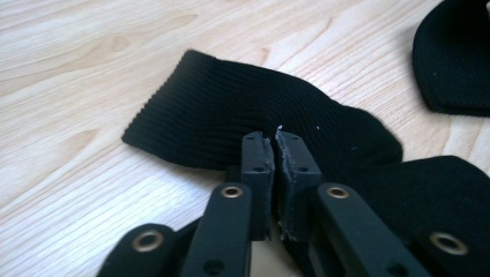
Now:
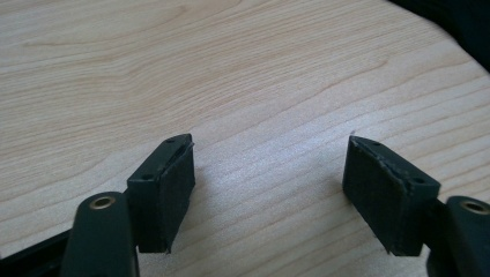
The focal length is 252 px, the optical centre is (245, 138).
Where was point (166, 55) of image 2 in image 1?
out of view
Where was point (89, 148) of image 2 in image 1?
out of view
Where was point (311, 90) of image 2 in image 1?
out of view
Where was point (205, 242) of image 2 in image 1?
out of view
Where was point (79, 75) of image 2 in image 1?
out of view
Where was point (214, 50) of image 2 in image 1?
out of view
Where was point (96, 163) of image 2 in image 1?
out of view
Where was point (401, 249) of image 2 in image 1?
on the gripper
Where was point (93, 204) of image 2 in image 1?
on the gripper
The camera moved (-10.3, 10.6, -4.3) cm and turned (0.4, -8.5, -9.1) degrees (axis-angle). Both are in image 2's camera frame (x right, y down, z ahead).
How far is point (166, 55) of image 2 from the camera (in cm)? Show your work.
Match in image 1: out of view, so can't triangulate
Depth ≈ 14.5 cm
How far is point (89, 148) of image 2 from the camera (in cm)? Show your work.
Match in image 1: out of view, so can't triangulate
Depth ≈ 11.5 cm
